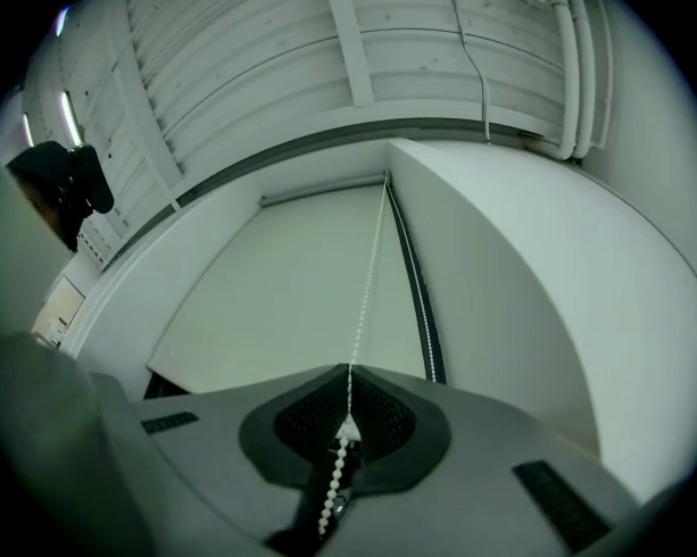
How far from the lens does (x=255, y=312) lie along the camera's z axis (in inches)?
16.47

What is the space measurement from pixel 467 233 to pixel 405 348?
0.218m

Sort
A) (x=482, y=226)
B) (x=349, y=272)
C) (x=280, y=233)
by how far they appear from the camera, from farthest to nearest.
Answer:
(x=280, y=233) > (x=349, y=272) > (x=482, y=226)

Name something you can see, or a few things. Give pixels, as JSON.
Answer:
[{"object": "bead chain", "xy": [364, 293]}]

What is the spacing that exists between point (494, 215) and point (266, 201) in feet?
3.723

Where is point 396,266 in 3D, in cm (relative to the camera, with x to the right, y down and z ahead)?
(12.3, -3.1, 43.4)

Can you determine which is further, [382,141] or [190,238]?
[382,141]

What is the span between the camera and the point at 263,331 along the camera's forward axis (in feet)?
1.227

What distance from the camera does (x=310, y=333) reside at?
1.153 feet

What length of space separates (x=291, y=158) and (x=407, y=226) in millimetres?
799

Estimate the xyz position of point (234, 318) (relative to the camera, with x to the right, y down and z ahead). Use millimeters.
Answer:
(-310, 111, 415)

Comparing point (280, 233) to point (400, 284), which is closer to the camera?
point (400, 284)

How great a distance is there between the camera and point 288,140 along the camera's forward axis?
85.9 cm

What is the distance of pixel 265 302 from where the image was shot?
0.433 meters

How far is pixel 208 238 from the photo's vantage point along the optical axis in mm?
628

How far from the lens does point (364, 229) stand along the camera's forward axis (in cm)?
58.2

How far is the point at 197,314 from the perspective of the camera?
1.484 feet
